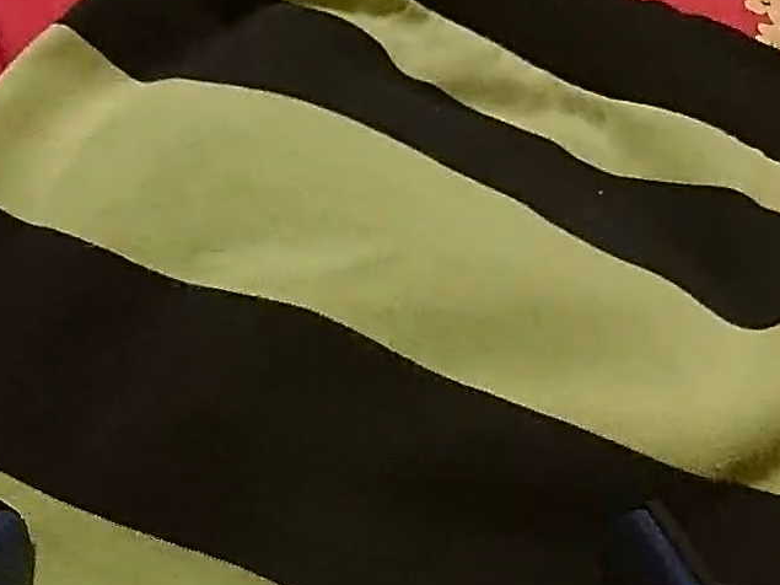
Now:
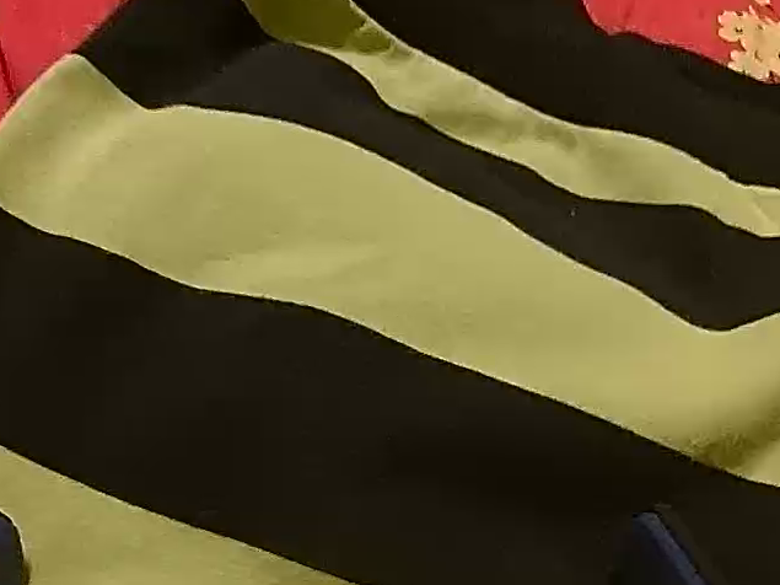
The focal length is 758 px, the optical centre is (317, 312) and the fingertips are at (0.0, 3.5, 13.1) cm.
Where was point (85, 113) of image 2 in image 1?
[72, 89]
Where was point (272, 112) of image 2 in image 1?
[273, 85]
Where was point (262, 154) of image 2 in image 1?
[262, 134]
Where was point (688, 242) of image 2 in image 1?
[722, 229]
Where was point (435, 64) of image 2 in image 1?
[453, 27]
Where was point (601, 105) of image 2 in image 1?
[629, 75]
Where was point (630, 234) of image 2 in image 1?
[661, 219]
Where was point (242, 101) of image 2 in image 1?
[242, 73]
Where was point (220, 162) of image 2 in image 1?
[216, 144]
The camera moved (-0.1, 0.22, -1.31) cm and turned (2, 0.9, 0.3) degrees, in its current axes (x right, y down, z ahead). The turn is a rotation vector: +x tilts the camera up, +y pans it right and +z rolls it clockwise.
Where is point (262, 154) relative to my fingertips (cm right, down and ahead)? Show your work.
Same point in image 1: (262, 134)
Lens distortion: too large to triangulate
Depth ≈ 14.8 cm
Right of the camera = (x - centre x) × depth / focal length = (262 - 317) × 14.8 / 758 = -1.1 cm
Down from the camera = (y - centre y) × depth / focal length = (154 - 312) × 14.8 / 758 = -3.1 cm
From the fingertips = (right, down, depth) - fingertips = (-1.1, -3.1, 14.8) - (0.0, 3.5, 13.1) = (-1.1, -6.6, 1.7) cm
Between the fingers? no
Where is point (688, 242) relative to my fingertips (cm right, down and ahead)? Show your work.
Same point in image 1: (722, 229)
Lens distortion: too large to triangulate
Depth ≈ 16.4 cm
Right of the camera ≈ 8.8 cm
Down from the camera ≈ -1.6 cm
From the fingertips = (right, down, depth) - fingertips = (8.8, -1.6, 16.4) - (0.0, 3.5, 13.1) = (8.8, -5.1, 3.3) cm
Between the fingers? no
